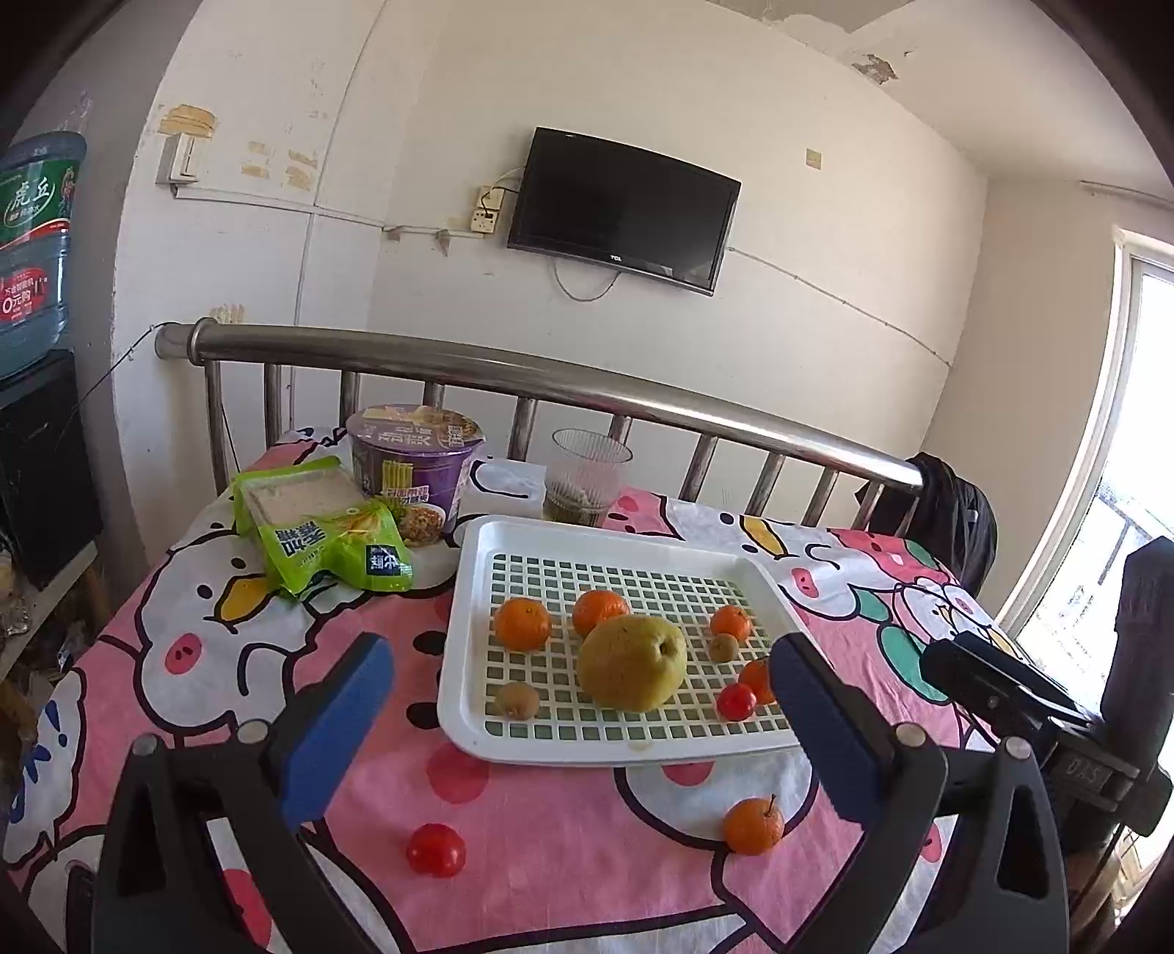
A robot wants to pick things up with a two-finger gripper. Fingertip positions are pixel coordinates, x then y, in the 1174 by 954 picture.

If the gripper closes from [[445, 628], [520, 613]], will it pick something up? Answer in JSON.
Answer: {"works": false, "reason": "slips"}

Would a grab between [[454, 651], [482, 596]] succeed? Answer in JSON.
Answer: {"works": false, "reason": "misses"}

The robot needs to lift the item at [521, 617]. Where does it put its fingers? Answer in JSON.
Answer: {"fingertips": [[480, 642], [555, 626]]}

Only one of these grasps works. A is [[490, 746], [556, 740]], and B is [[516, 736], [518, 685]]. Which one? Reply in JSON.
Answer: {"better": "B", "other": "misses"}

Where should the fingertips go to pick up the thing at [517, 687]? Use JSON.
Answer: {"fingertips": [[478, 699], [551, 718]]}

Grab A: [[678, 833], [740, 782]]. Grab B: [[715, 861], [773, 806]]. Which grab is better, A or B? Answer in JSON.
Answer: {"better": "B", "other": "slips"}

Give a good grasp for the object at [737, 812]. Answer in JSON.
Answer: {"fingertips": [[719, 798], [771, 865]]}

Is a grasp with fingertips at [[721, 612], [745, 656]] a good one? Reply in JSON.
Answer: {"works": true}

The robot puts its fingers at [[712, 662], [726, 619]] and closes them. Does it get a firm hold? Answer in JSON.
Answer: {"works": true}

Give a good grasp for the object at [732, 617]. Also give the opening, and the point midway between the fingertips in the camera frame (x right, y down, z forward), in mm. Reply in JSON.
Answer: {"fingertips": [[696, 637], [754, 645]], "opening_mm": 60, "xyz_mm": [128, 119, 370]}

